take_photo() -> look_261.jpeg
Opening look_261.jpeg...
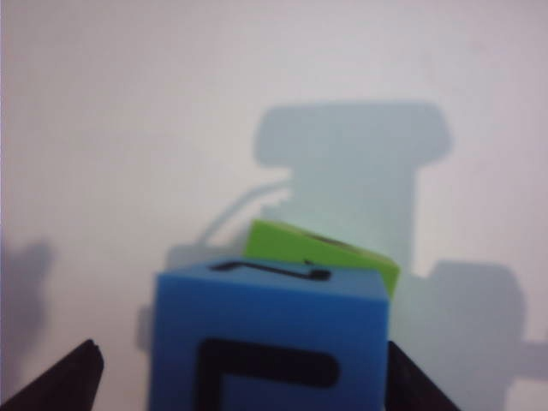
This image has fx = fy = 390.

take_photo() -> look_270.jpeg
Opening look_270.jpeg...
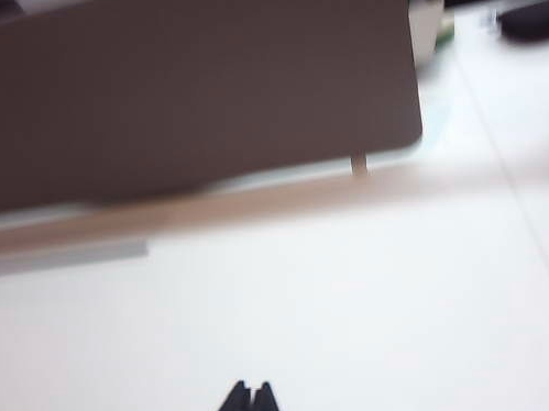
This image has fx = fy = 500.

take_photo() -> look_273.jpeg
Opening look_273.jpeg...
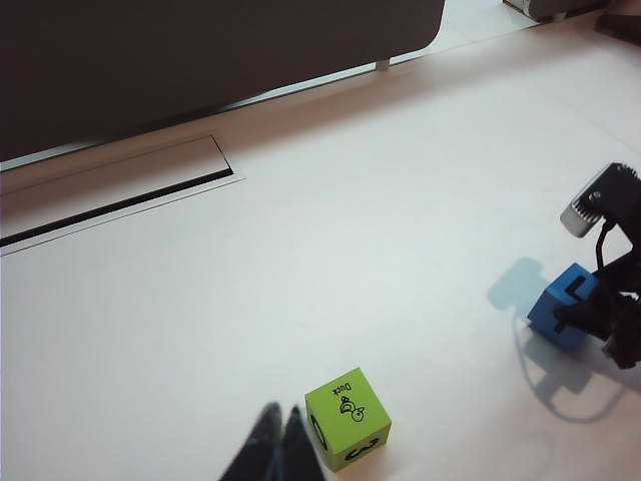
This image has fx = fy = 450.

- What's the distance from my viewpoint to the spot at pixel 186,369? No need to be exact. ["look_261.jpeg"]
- Depth: 85 mm.
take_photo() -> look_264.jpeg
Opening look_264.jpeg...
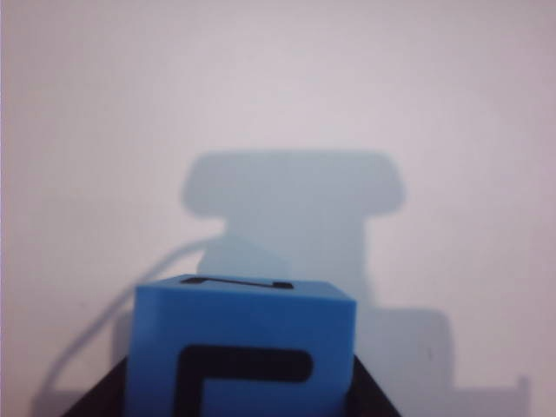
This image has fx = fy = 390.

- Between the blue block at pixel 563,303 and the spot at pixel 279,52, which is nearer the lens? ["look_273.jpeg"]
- The blue block at pixel 563,303 sits closer.
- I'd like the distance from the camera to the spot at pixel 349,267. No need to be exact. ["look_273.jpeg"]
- Depth: 509 mm.
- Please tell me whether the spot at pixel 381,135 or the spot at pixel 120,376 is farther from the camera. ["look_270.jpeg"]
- The spot at pixel 381,135, it's more distant.
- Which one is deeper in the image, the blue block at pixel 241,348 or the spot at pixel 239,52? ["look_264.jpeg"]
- That would be the spot at pixel 239,52.
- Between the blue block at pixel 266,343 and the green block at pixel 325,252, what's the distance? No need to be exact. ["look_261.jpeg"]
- About 55 mm apart.
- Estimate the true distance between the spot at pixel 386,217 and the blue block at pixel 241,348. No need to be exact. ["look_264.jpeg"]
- ~85 mm
